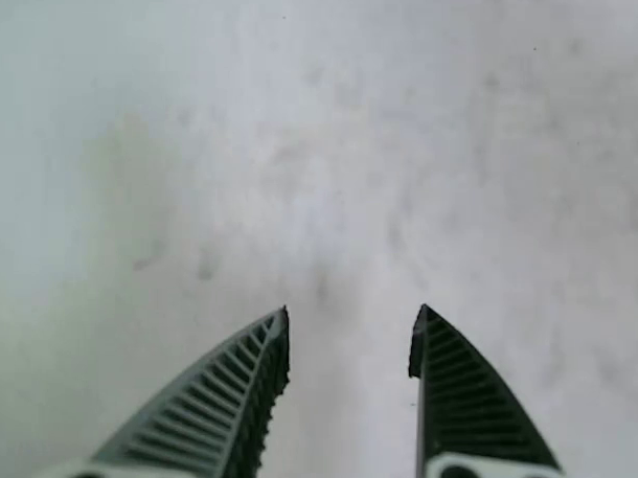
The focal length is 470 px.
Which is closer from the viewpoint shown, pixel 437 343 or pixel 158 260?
pixel 437 343

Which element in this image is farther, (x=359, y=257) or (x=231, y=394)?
(x=359, y=257)

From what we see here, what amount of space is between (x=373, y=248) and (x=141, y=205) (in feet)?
0.26

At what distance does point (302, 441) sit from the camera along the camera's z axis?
14.3cm

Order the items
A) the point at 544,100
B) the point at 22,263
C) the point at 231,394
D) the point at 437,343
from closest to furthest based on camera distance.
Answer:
1. the point at 231,394
2. the point at 437,343
3. the point at 544,100
4. the point at 22,263

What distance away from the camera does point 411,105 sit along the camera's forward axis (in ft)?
0.48

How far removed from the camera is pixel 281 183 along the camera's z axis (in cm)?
15.2

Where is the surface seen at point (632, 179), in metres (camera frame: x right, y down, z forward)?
(0.088, -0.017, 0.136)

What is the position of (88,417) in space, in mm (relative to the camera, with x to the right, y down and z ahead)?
(-76, 59, 157)

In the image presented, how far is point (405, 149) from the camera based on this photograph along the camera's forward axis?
0.482 feet

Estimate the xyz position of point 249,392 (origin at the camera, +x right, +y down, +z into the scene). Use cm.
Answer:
(-1.4, 3.0, 9.3)

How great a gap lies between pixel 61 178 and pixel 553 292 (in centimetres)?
16.4

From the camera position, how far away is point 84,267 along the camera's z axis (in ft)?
0.53

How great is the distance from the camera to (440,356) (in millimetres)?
109

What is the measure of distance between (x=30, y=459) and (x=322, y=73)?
161mm

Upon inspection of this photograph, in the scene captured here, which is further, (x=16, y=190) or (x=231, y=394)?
(x=16, y=190)

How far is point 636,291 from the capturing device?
0.441 ft

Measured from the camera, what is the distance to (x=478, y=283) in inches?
5.51

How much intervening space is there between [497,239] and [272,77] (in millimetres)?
87

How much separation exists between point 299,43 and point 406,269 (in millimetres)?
81

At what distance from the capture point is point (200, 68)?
160mm

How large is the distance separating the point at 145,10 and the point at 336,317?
0.12m

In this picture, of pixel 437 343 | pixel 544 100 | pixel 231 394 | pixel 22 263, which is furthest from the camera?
pixel 22 263
